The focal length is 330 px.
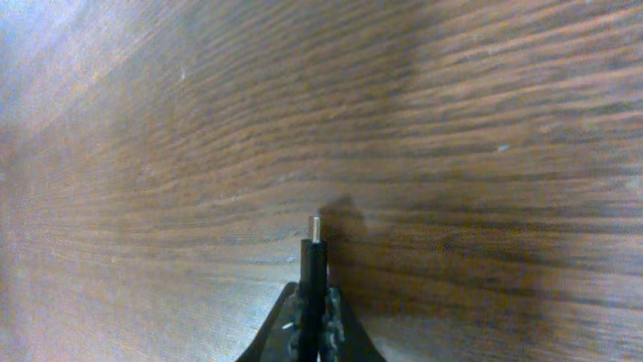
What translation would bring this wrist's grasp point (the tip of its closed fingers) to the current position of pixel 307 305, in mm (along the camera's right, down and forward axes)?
(-3, -3, -11)

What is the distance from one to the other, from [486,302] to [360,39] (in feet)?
0.235

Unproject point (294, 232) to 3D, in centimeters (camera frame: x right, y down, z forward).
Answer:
(-0.8, 1.7, 10.8)

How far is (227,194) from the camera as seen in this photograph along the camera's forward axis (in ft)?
0.418

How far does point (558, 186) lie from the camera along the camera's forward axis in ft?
0.210

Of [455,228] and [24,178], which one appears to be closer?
[455,228]

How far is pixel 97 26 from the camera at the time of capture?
180 mm

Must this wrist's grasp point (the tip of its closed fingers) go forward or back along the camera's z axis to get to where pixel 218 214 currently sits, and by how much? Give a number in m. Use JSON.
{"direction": "forward", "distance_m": 0.037}

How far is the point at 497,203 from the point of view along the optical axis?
7.1cm

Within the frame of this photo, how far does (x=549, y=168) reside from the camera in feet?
0.212

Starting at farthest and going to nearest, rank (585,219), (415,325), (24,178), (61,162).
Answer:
(24,178) → (61,162) → (415,325) → (585,219)

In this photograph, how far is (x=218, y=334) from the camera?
5.62 inches

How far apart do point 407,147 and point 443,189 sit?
0.53 inches

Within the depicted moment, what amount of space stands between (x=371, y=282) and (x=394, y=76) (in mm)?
56

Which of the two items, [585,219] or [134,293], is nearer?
[585,219]

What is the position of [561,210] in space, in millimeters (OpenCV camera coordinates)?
(48, 6, 64)

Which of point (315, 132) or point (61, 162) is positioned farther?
point (61, 162)

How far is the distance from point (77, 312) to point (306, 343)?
27.6 cm

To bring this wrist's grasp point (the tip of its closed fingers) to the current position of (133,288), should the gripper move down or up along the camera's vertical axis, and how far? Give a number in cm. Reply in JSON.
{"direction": "down", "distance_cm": 2.9}

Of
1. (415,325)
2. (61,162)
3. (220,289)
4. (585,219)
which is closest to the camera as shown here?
(585,219)

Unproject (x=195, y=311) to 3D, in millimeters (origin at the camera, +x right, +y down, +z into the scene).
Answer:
(-58, 62, 152)

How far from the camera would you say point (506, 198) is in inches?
2.74

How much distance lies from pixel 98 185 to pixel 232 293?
13.4cm

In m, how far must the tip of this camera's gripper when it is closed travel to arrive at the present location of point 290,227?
0.025

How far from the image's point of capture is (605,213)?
0.060m

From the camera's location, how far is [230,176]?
4.91 inches
